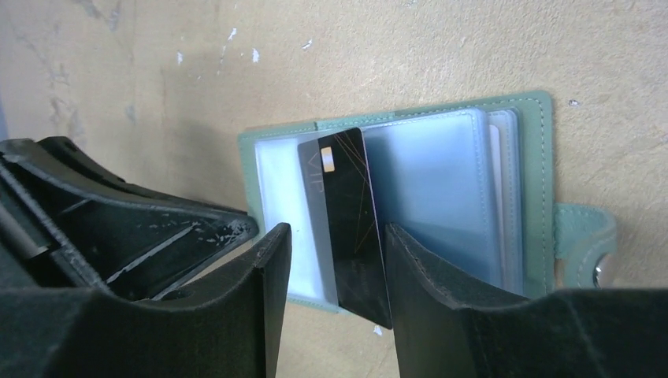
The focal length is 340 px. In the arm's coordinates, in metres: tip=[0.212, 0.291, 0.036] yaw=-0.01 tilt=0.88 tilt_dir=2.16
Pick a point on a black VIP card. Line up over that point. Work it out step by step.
Black VIP card: pixel (349, 198)
Where the gripper would land: (347, 224)
Offset right in the picture ≈ 0.001 m
Offset up in the picture ≈ 0.012 m
Picture right, in the arm's axes = (cos(yaw), sin(yaw)) = (cos(-0.01), sin(-0.01)) = (1.000, -0.010)
Picture up, in the arm's axes = (-sin(yaw), cos(yaw)) = (0.010, 1.000)
Move = offset right × picture right + offset up × picture up = 0.001 × (1.000, -0.010) + 0.012 × (0.010, 1.000) = (0.001, 0.012) m
New position = tip + move = (0.212, 0.291) + (0.001, 0.012) = (0.213, 0.303) m
Distance to move = √(0.001² + 0.012²) = 0.012 m
Lined up before moving (within 0.02 m)? 0.012 < 0.02, so yes
